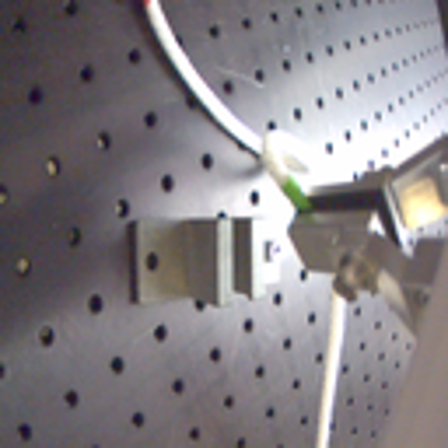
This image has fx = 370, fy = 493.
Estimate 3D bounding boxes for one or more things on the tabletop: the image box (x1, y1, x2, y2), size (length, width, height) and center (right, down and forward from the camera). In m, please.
1. metal bracket: [133, 217, 273, 304], [0.080, 0.028, 0.028], [-0.001, 0.012, 0.175] m

